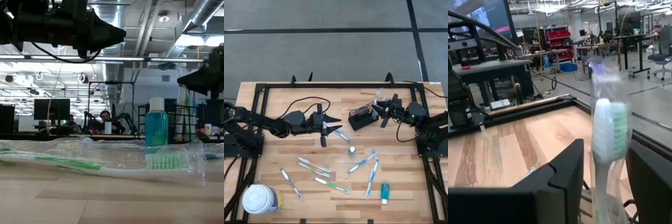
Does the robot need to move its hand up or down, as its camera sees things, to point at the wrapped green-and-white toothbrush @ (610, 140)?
up
